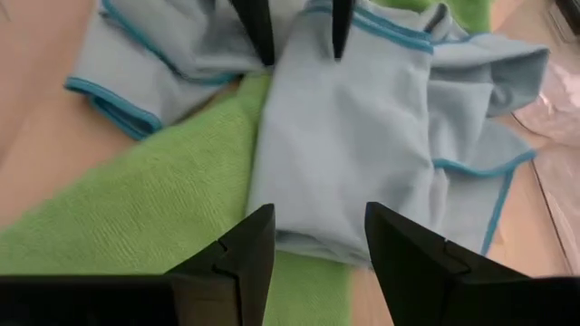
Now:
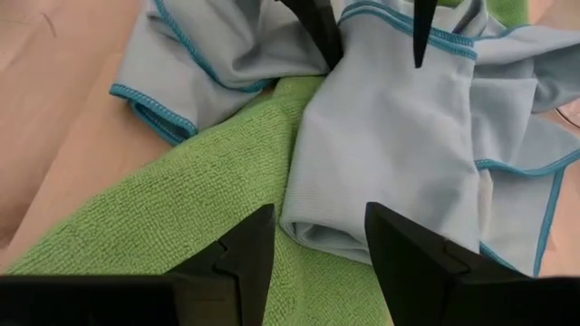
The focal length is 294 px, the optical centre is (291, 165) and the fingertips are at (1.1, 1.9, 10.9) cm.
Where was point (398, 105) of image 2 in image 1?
[358, 102]
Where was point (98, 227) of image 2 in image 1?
[45, 233]
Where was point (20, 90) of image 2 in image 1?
out of view
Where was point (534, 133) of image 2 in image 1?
[488, 136]
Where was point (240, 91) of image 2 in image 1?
[205, 83]
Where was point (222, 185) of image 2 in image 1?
[183, 188]
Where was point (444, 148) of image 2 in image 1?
[402, 144]
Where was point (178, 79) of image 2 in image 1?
[139, 72]
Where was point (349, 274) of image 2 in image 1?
[313, 271]
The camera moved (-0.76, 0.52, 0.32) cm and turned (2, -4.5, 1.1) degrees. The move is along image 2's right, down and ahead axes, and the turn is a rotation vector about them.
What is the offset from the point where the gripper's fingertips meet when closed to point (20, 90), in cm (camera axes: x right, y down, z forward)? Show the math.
Match in image 1: out of view, so can't triangulate
Depth ≈ 16.5 cm
Right of the camera ≈ -15.4 cm
Down from the camera ≈ -4.3 cm
From the fingertips = (right, down, depth) - fingertips = (-15.4, -4.3, 16.5) - (1.1, 1.9, 10.9) = (-16.5, -6.2, 5.6) cm
Is that point where the fingertips would close? no
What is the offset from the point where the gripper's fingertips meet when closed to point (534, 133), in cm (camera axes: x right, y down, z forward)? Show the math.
Match in image 1: (488, 136)
Lens distortion: small
Corrected for the turn = (488, 136) rotated by (-2, 4.5, -1.1) degrees = (522, 141)
Parallax in x = 522 - 534 = -12 px
Pixels from centre = 522 - 291 = 231 px
Depth = (focal length * move right - pixels from centre * move ahead) / parallax = (294 * (-0.76) - 231 * 0.32) / (-12) = (-223.44 - 73.92) / (-12) = -297.36 / (-12) = 24.8 cm
Right of the camera ≈ 20.8 cm
Down from the camera ≈ -2.7 cm
From the fingertips = (right, down, depth) - fingertips = (20.8, -2.7, 24.8) - (1.1, 1.9, 10.9) = (19.7, -4.6, 13.9) cm
Is that point where the fingertips would close? no
